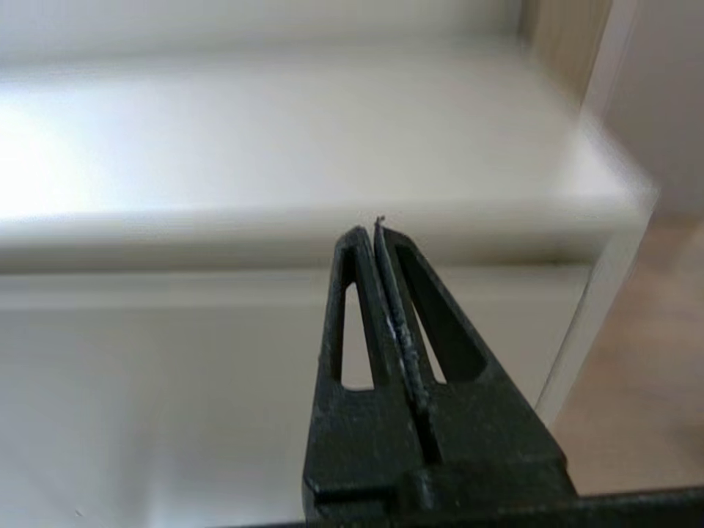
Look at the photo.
Query: Please report the distance between the lens and point (470, 50). (Unit: inches) Number only.
Result: 19.9
Query: Point (16, 50) or point (276, 271), farther from camera?
Result: point (16, 50)
Query: Point (444, 23) is how far from the camera in inches? Number only.
Result: 19.4
